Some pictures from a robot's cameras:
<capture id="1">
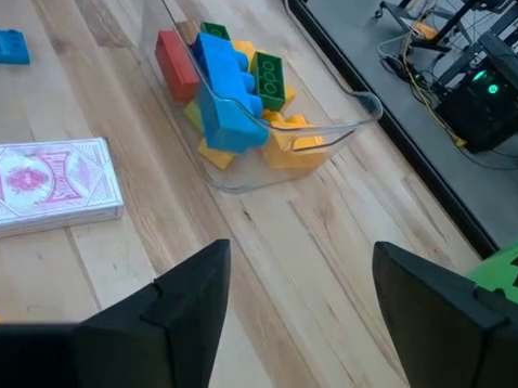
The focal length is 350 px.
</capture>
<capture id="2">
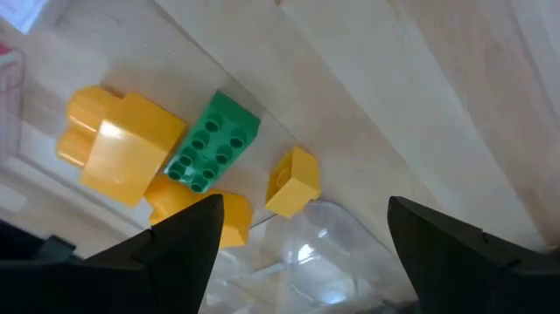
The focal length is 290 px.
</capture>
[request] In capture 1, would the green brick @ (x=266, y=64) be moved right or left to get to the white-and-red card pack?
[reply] left
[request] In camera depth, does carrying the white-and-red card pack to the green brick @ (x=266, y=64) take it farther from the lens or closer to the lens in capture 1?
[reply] farther
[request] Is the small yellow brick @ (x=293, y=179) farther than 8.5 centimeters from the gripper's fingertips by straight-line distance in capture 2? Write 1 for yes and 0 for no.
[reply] 0
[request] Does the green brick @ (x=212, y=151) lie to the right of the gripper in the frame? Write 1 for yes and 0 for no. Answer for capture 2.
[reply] 0
